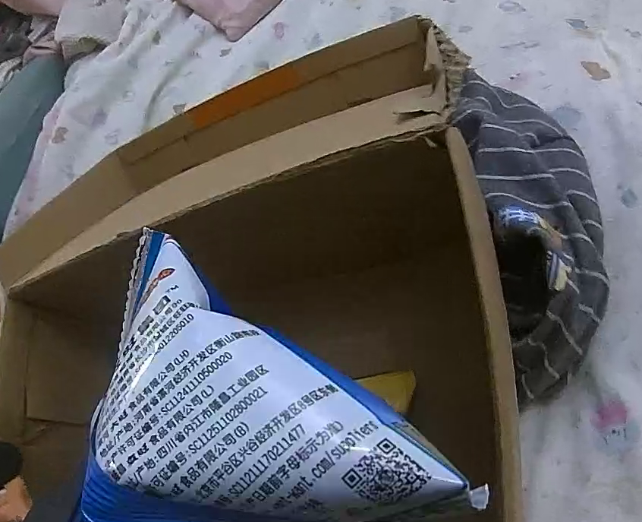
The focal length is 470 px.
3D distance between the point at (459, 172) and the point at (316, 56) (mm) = 214
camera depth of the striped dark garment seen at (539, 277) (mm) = 193
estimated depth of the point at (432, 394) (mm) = 223
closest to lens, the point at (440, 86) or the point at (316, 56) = point at (440, 86)
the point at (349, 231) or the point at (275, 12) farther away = point at (275, 12)
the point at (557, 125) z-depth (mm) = 248
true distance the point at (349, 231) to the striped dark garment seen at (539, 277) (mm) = 91
